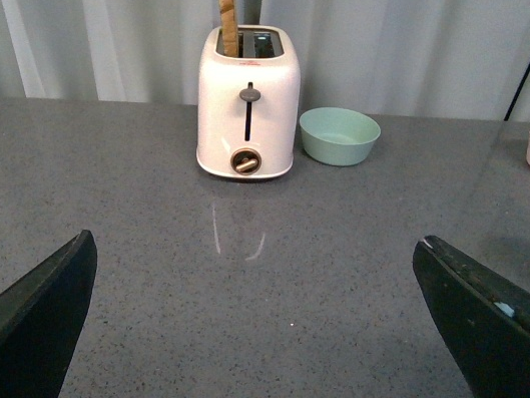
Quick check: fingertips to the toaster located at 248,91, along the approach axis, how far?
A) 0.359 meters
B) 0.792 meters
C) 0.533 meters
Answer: A
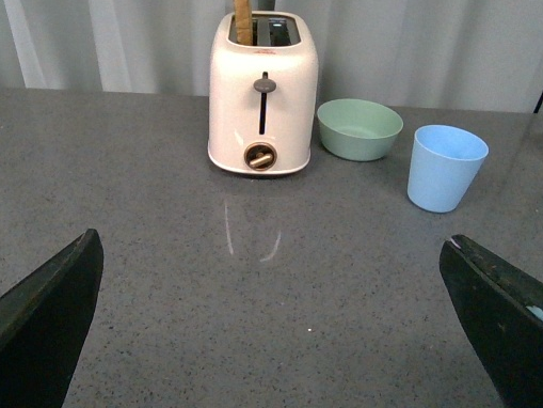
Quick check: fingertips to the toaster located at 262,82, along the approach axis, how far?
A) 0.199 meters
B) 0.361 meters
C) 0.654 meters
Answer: B
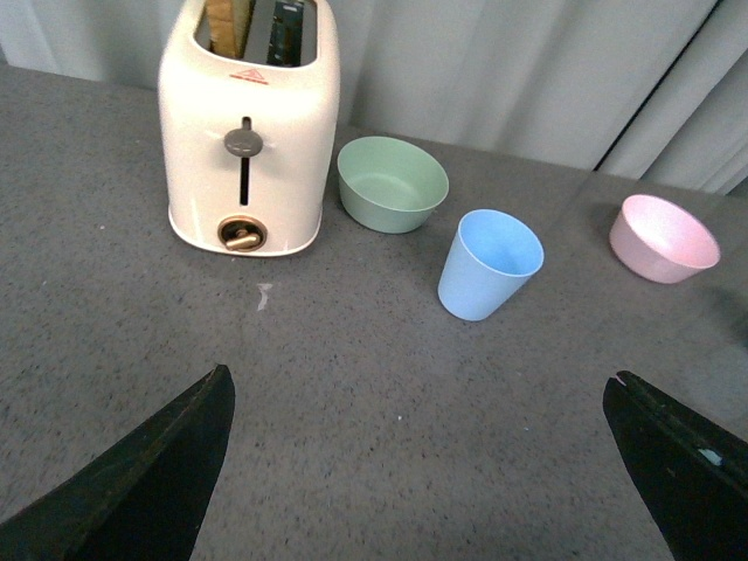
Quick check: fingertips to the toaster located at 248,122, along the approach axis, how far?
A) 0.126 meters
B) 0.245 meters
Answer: B
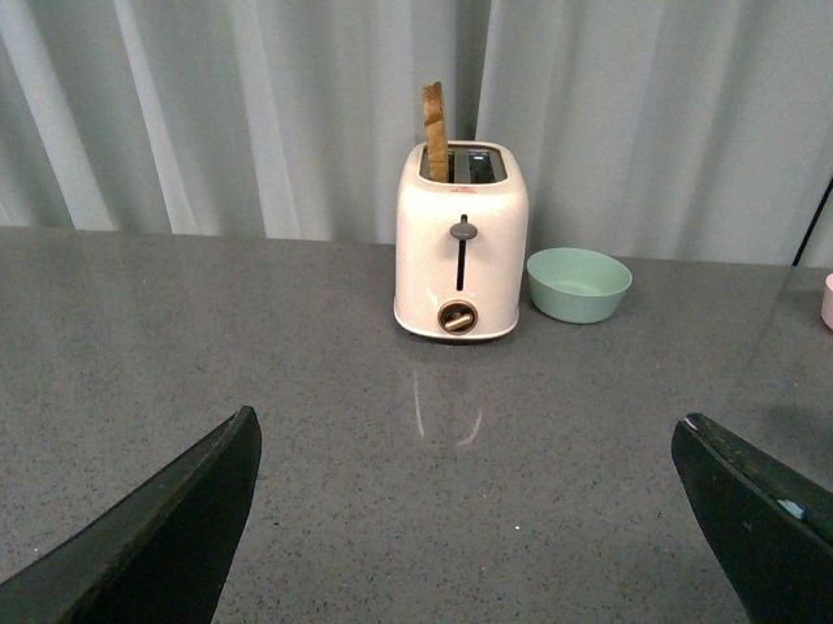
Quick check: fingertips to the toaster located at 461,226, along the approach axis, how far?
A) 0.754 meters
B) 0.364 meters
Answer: B
